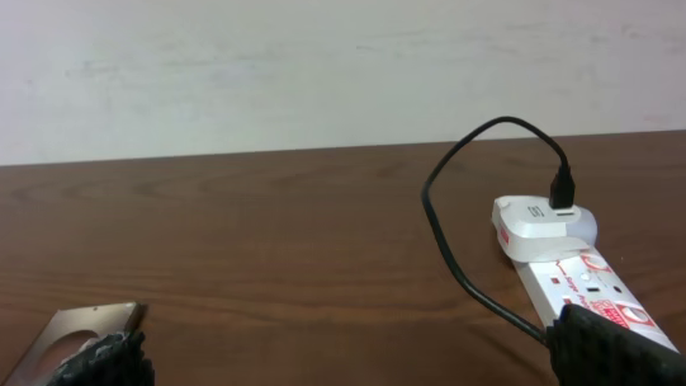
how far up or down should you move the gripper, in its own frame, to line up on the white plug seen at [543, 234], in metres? down: 0.079
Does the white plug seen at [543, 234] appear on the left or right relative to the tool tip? right
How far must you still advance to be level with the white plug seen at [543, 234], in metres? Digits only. 0.205
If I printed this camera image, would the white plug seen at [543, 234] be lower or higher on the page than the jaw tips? higher
